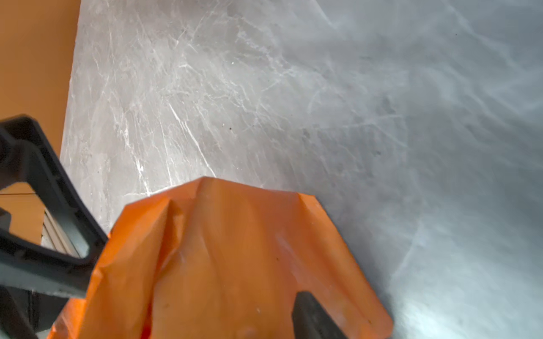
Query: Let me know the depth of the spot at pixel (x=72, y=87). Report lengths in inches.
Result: 21.6
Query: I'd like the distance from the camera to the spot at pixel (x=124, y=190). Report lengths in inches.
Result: 14.5
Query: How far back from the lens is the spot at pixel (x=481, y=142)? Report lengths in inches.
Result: 6.1
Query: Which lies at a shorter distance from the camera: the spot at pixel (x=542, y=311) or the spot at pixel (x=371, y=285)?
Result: spot at pixel (x=542, y=311)
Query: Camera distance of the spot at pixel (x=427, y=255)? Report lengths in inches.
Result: 6.5
